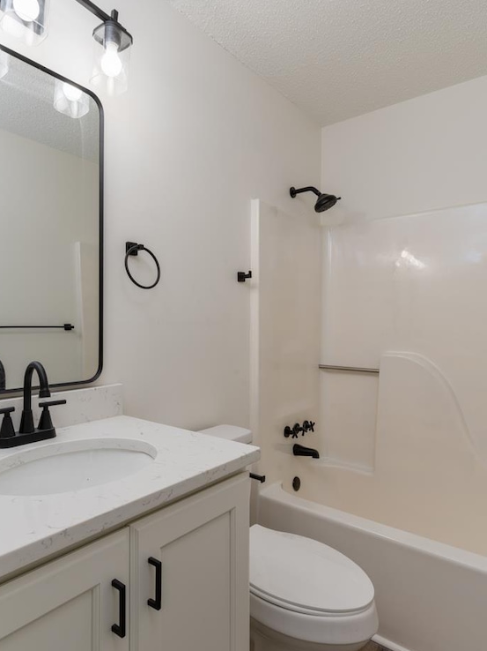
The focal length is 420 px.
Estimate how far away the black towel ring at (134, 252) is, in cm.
147.6
